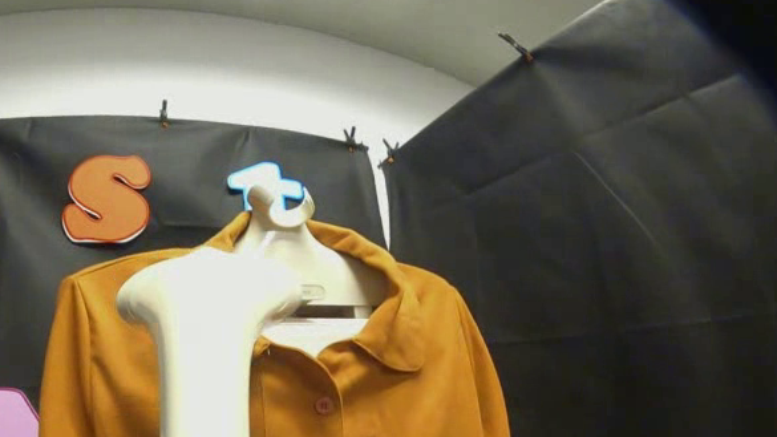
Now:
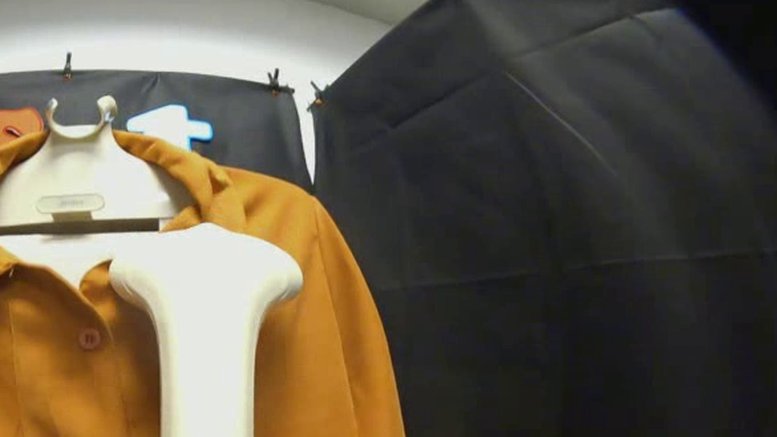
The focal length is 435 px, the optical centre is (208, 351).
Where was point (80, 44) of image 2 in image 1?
[167, 87]
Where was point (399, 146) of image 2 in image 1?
[474, 212]
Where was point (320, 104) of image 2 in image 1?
[392, 162]
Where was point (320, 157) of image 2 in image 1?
[394, 215]
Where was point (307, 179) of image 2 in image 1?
[383, 235]
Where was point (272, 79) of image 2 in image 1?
[349, 136]
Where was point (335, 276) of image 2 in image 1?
[471, 349]
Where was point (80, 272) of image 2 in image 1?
[315, 350]
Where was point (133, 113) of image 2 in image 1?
[235, 171]
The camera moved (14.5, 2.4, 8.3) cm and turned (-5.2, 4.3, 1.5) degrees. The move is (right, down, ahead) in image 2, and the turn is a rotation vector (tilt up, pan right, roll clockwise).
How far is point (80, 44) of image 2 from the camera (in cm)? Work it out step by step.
In image 1: (167, 87)
Lens distortion: too large to triangulate
Depth by eye ~ 85.1 cm
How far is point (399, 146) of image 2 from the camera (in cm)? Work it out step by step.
In image 1: (474, 212)
Lens distortion: too large to triangulate
Depth by eye ~ 72.4 cm
